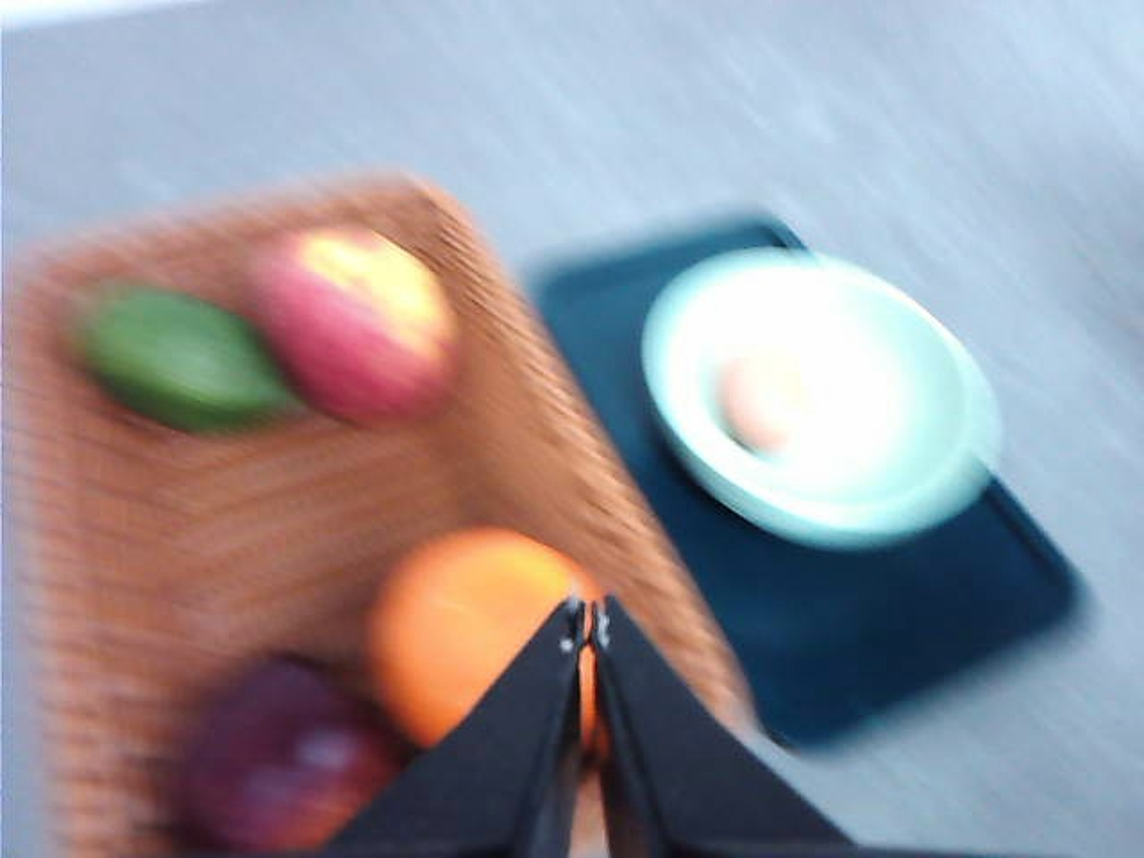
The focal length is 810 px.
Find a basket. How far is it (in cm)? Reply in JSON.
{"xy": [233, 535], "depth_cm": 33.4}
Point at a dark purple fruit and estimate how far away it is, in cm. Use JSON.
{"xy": [286, 758], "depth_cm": 23.3}
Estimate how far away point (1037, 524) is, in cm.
38.1
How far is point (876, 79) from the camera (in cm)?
59.9
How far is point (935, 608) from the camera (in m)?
0.35
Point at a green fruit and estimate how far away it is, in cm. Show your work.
Location: (177, 358)
Opposite edges: (165, 424), (213, 305)
Size in pixels = √((213 − 165)² + (424 − 305)²) = 128 px
Real size ≈ 5.4 cm
Distance from the camera = focal length × real size ÷ size in pixels = 810 × 5.4 ÷ 128 = 34.2 cm
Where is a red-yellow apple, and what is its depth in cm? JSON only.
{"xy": [358, 322], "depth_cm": 31.9}
